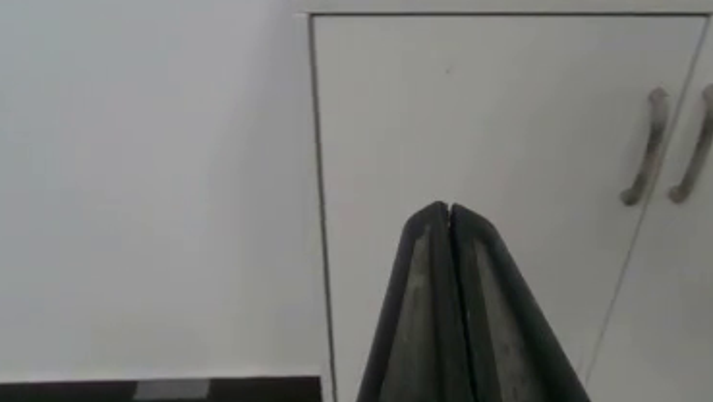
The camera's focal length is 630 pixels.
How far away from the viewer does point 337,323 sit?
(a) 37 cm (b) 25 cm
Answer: (a)
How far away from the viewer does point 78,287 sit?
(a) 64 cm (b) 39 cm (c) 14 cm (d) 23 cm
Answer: (a)
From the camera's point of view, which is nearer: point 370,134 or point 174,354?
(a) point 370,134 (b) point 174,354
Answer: (a)
